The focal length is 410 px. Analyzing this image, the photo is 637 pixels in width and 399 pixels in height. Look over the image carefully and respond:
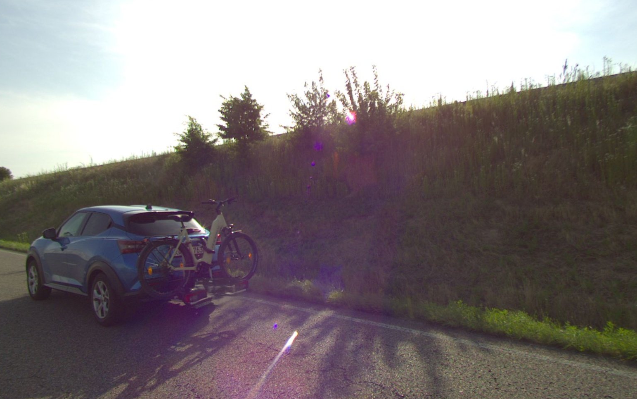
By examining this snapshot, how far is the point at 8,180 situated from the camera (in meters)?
50.6

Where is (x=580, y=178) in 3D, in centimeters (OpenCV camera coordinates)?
(564, -43, 920)

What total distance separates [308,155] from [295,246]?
11.9 metres

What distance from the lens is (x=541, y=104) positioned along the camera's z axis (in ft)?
39.7

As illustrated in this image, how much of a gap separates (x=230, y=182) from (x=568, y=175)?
1249cm

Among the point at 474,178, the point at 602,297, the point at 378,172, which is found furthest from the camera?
the point at 378,172

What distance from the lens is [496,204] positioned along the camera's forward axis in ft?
31.2

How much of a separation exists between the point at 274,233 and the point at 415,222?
6.28m

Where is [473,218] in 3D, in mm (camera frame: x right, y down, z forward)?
(3453, 420, 9364)

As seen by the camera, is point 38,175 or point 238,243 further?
point 38,175

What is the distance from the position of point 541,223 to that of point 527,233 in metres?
0.38

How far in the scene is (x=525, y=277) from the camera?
287 inches

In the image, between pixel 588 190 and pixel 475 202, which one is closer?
pixel 588 190

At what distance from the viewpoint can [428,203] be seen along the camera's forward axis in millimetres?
10663

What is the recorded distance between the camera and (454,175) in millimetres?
11147

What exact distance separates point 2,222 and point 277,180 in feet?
91.6

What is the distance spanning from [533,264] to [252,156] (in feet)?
42.9

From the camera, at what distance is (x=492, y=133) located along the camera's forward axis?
40.2 feet

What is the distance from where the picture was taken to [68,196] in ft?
91.7

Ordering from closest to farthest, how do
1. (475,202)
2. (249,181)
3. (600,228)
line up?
(600,228) → (475,202) → (249,181)

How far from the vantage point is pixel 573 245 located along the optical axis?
7.61 m

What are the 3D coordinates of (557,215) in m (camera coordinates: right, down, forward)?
(4.75, 0.31, 8.43)

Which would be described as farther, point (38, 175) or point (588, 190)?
point (38, 175)
